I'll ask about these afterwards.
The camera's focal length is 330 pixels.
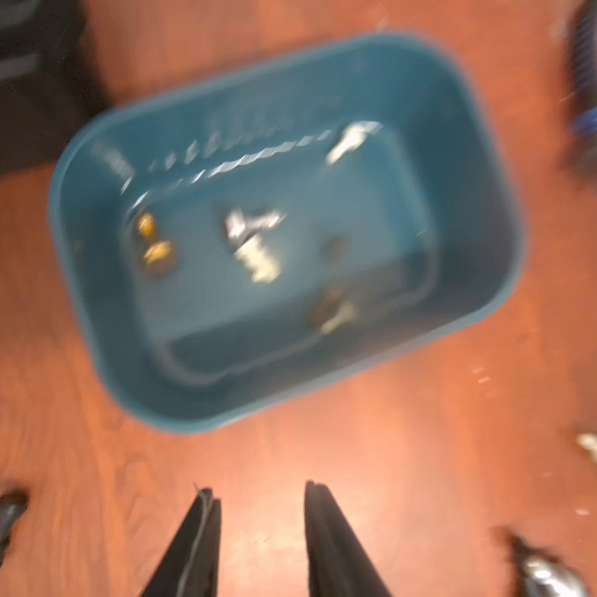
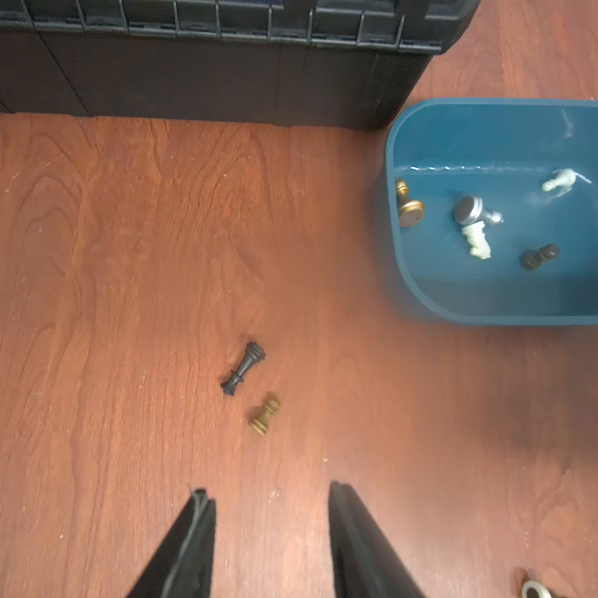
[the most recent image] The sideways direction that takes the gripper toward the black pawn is right.
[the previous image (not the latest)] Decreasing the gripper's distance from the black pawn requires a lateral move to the left.
